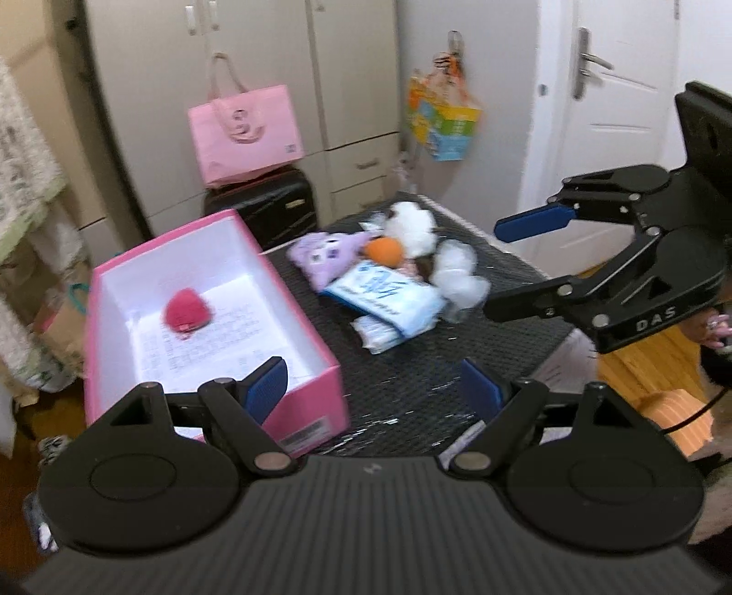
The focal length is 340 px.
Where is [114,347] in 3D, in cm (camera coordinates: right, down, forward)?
(-29.0, 7.3, 30.4)

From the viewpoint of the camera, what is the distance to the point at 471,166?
104.7cm

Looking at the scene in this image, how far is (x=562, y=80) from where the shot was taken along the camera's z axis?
69.6cm

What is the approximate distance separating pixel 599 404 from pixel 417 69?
120.9 cm

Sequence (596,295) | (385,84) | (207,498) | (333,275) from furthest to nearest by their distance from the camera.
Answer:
(385,84) → (333,275) → (596,295) → (207,498)

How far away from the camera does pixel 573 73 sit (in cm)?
68.9

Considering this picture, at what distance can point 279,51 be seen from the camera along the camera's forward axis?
2.929ft

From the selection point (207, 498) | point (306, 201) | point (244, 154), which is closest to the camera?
point (207, 498)

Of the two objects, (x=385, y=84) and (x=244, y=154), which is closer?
(x=244, y=154)

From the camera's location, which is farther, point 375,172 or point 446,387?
point 375,172

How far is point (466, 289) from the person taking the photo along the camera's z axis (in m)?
0.370

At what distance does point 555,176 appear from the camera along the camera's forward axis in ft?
2.968

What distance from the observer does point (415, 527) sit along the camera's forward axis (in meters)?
0.041

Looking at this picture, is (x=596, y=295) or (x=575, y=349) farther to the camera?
(x=575, y=349)

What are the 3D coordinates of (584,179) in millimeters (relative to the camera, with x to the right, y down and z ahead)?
(150, -72, 196)

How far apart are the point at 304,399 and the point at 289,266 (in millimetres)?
292

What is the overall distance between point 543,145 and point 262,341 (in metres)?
0.879

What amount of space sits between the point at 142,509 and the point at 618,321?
15.5 cm

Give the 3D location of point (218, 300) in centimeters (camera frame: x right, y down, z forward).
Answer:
(-20.5, 2.4, 43.3)

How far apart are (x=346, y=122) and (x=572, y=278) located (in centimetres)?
121.7

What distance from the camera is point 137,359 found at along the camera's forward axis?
0.354 metres

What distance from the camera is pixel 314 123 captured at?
44.06 inches

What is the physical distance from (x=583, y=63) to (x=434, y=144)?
1.793ft
